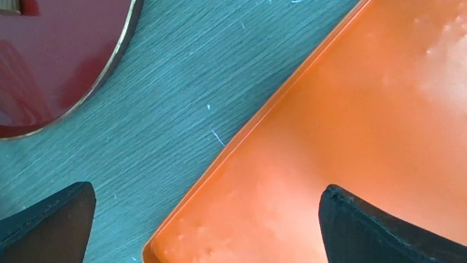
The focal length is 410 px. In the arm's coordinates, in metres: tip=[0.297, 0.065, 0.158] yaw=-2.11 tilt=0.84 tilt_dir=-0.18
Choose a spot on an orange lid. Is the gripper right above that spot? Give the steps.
Orange lid: pixel (427, 102)
Going straight down, the gripper lands at: (283, 150)
Gap right in the image ≈ 0.090 m
Gap up in the image ≈ 0.035 m
Image right, in the arm's axes = (cos(yaw), sin(yaw)) = (cos(-2.11), sin(-2.11)) = (-0.513, -0.858)
Image up, in the arm's axes = (-sin(yaw), cos(yaw)) = (0.858, -0.513)
Move = gap right · image right + gap up · image up = 0.090 · (-0.513, -0.858) + 0.035 · (0.858, -0.513) = (-0.016, -0.095) m
New position = tip + move = (0.297, 0.065) + (-0.016, -0.095) = (0.281, -0.030) m
Distance to move = √((-0.016)² + (-0.095)²) = 0.096 m
Lined up (within 0.02 m)? 0.096 ≥ 0.02, so no
